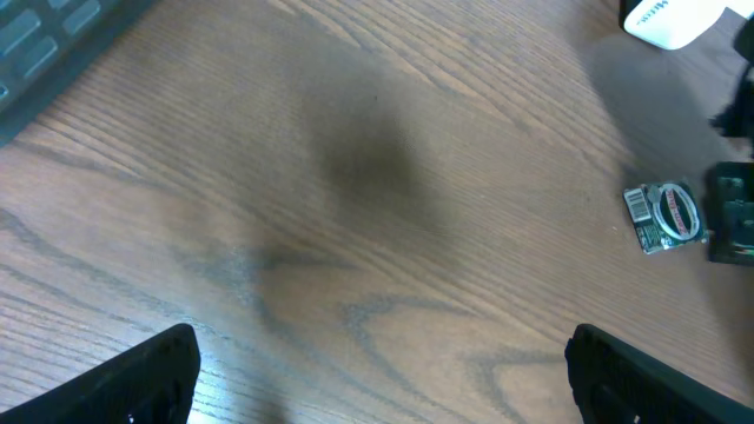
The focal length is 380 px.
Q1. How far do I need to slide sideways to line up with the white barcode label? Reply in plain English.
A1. Just about 25.1 centimeters right.

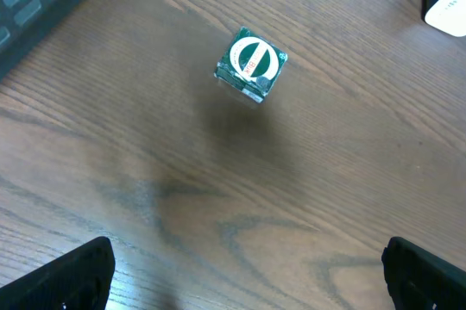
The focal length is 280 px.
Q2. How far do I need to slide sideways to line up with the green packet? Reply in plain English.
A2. Just about 0.8 centimeters right.

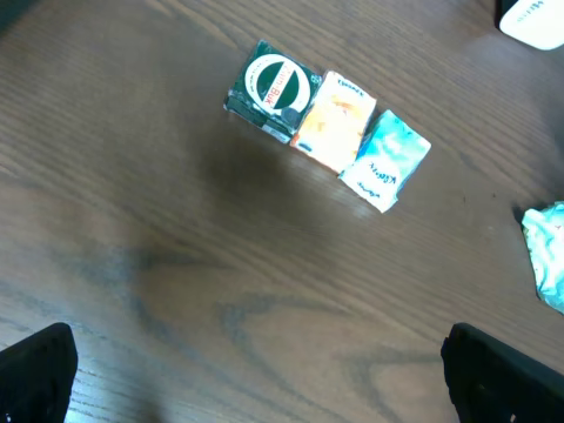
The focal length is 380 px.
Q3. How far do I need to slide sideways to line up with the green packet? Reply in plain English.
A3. Just about 1.4 centimeters right.

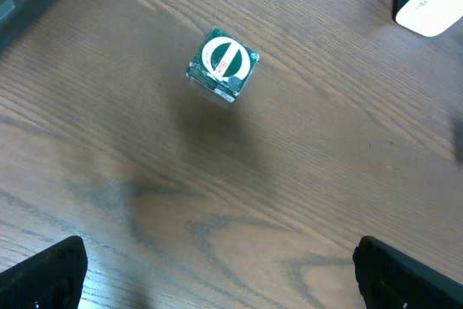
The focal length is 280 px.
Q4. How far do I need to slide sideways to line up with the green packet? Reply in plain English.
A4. Just about 0.5 centimeters right.

